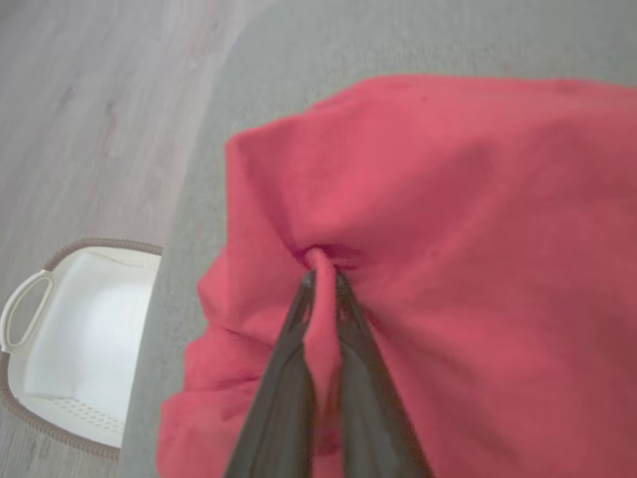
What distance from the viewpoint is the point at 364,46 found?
20.7cm

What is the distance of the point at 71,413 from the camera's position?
0.396 meters

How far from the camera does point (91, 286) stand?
480 millimetres

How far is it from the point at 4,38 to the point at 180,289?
1.646 metres

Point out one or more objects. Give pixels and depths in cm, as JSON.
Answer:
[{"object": "pale wooden floor", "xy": [32, 100], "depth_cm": 93.5}, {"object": "white plastic basket", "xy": [65, 344], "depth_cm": 45.3}]

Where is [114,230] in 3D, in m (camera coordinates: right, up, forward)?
(-0.424, 0.018, 0.676)

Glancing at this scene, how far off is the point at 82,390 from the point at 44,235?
44.2 cm

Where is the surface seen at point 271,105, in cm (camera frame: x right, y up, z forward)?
(-2.9, 8.3, 20.6)

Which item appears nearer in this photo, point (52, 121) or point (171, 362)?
point (171, 362)

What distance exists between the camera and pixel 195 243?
18.0 centimetres

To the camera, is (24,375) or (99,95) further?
(99,95)

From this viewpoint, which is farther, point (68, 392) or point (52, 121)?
point (52, 121)

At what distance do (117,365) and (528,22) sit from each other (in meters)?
0.583

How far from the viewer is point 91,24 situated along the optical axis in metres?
1.053

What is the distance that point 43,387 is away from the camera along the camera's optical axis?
415mm

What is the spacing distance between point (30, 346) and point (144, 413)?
16.58 inches

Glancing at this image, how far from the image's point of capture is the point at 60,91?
3.017 feet

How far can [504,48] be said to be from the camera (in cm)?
17.6
